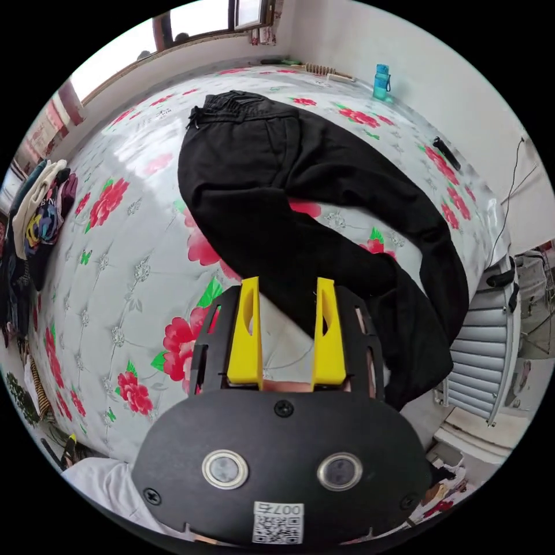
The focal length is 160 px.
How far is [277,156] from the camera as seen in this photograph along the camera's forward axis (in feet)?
0.593

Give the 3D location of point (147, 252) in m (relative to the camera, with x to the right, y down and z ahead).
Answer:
(-0.159, -0.035, 0.157)

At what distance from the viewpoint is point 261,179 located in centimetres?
17.4

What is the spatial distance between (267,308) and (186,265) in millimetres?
96

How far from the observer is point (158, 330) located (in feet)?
0.458

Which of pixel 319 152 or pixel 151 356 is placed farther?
pixel 319 152

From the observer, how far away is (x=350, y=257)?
0.146 metres

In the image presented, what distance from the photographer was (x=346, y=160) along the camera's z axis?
176 mm

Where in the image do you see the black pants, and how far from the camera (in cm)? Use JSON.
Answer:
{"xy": [300, 191], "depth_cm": 16.8}

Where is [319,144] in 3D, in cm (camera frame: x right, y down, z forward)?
(5.9, -19.4, 17.6)

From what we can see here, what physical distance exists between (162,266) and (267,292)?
122 millimetres

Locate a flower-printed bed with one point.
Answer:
[116,289]

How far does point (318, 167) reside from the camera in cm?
16.6

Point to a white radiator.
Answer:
(482, 370)

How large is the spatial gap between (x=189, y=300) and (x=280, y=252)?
101 millimetres

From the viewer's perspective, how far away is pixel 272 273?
0.150m

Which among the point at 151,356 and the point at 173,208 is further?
the point at 173,208

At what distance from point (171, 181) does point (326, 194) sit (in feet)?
0.716

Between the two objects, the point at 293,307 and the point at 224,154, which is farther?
the point at 224,154

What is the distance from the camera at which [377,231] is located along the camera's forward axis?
0.528ft
